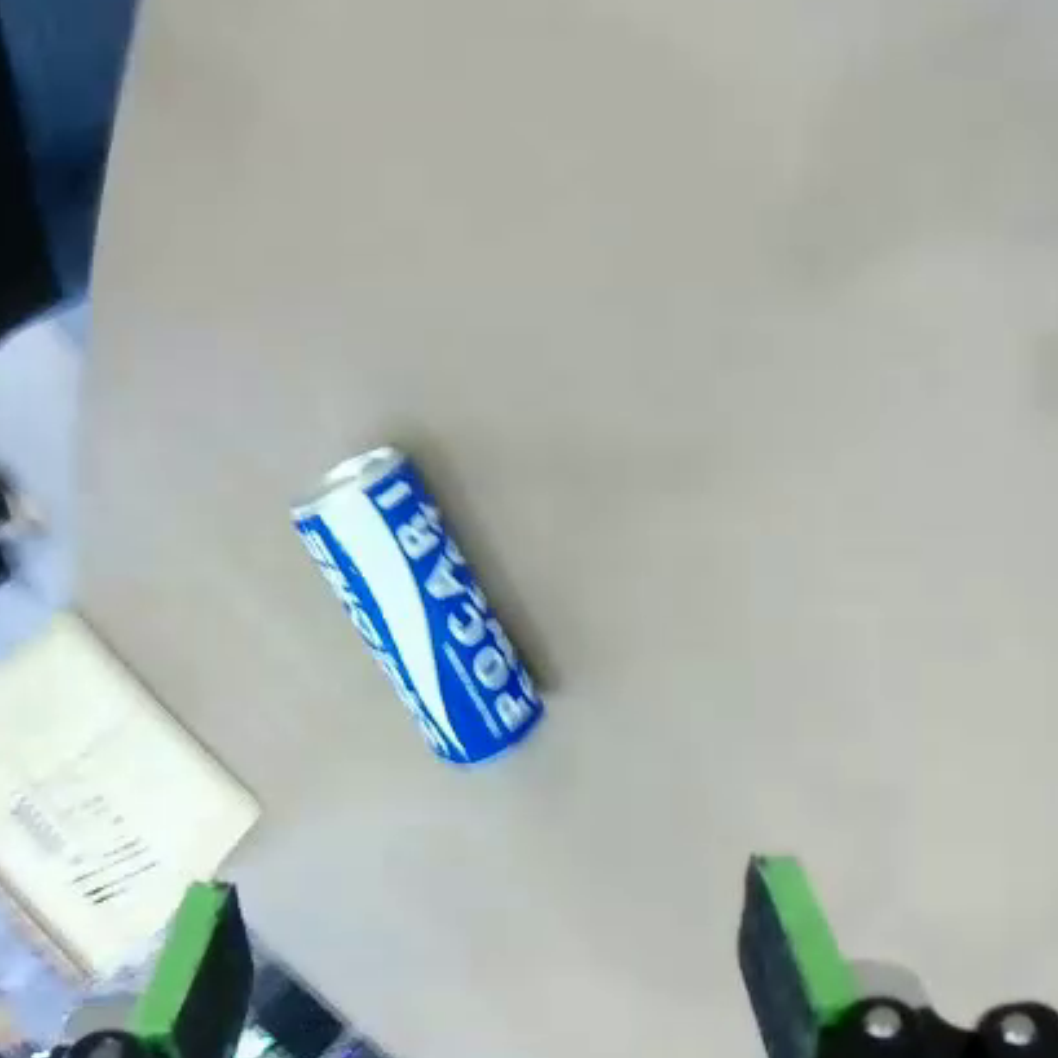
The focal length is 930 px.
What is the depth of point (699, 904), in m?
0.436
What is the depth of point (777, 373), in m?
0.249
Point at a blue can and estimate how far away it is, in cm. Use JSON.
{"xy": [420, 606], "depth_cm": 36.1}
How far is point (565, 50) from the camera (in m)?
0.227
